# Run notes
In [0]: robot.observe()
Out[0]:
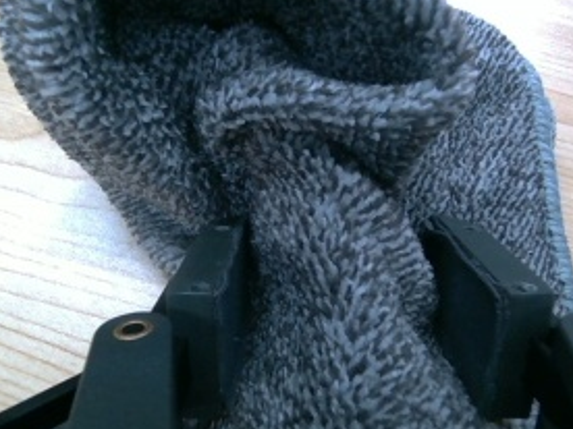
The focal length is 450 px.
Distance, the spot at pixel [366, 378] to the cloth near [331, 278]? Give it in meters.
0.018 meters
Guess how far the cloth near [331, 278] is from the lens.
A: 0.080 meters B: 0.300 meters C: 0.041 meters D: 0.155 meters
A
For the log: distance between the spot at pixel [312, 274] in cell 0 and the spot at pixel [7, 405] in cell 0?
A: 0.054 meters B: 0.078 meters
B
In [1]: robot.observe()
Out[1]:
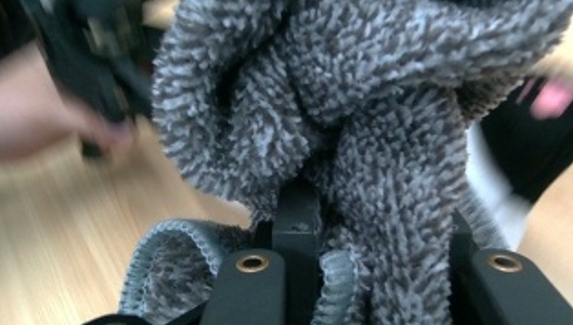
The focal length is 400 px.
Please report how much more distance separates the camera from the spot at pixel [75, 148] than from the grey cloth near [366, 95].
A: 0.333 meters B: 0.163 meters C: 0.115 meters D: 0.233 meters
A
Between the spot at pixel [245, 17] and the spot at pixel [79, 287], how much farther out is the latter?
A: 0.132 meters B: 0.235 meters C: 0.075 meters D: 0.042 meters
B
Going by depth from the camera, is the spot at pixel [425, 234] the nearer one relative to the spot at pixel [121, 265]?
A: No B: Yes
B
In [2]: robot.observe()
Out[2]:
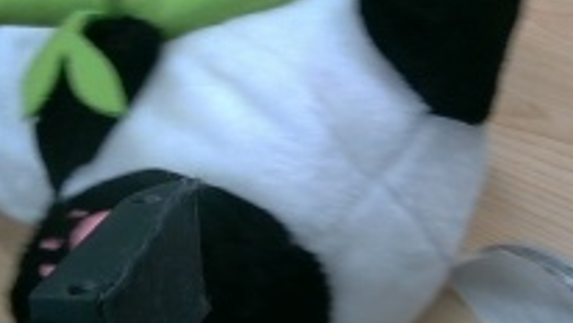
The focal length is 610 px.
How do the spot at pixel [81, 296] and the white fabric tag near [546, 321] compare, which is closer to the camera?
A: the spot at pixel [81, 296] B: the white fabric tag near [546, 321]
A
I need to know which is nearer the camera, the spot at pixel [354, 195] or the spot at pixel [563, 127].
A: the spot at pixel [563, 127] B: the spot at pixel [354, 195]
B
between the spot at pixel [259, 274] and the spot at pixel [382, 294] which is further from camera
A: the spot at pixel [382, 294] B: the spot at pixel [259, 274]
A
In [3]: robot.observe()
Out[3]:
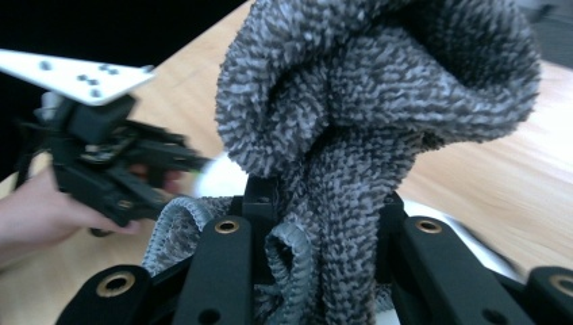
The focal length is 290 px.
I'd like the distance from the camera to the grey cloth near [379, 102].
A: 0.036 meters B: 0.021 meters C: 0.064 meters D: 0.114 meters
C
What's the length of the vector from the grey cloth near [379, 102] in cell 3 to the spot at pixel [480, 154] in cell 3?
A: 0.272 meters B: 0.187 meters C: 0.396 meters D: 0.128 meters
A
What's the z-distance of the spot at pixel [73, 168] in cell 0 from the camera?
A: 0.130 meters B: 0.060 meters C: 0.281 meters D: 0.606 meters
A
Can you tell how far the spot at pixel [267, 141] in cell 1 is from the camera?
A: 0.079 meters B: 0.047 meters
A
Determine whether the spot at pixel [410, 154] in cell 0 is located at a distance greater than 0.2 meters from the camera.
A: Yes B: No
B
